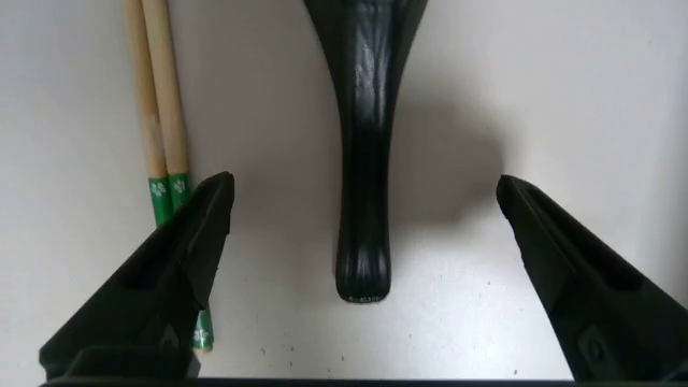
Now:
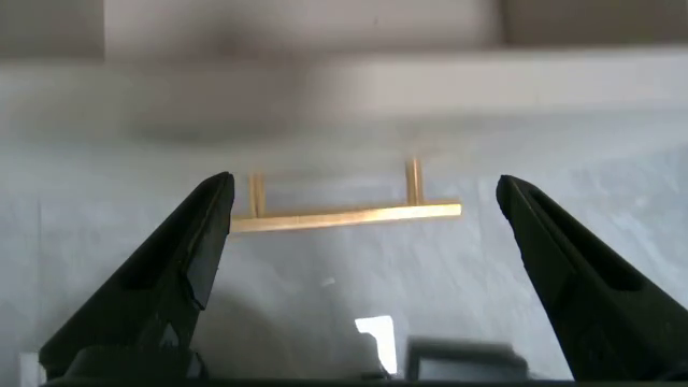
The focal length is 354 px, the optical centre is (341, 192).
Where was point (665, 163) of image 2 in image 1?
out of view
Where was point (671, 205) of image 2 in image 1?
out of view
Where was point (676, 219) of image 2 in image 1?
out of view
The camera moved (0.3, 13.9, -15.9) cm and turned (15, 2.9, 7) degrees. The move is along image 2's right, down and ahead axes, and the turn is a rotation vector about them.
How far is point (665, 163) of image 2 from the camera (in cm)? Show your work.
In image 1: out of view, so can't triangulate
Depth ≈ 72.1 cm
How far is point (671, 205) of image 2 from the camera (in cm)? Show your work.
In image 1: out of view, so can't triangulate
Depth ≈ 71.3 cm
